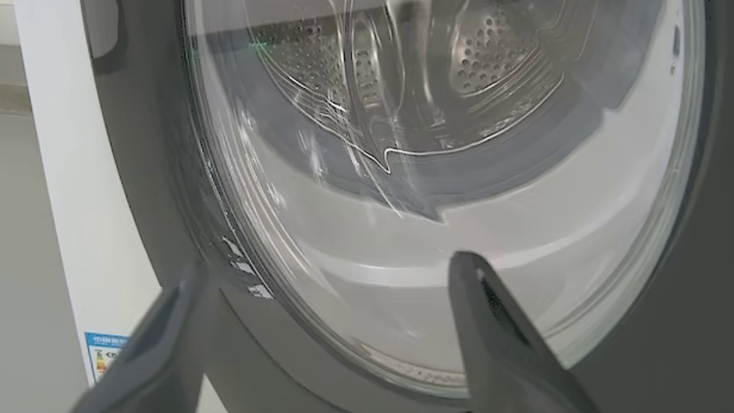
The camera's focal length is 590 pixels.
[INFO] viewer distance to the spot at pixel (52, 66) (mm): 409
[INFO] distance camera to the spot at pixel (80, 263) (mm): 505
[INFO] distance to the spot at pixel (14, 151) minus distance to the spot at pixel (73, 44) (mm): 649
[INFO] the spot at pixel (64, 135) observed depth (mm): 438
[INFO] point-to-point distance the spot at pixel (73, 44)–the spot at pixel (80, 148) (mm): 83
[INFO] the spot at pixel (80, 263) / the spot at pixel (64, 135) distance (mm): 125
[INFO] d(the spot at pixel (14, 151), the spot at pixel (52, 66)) (mm): 766
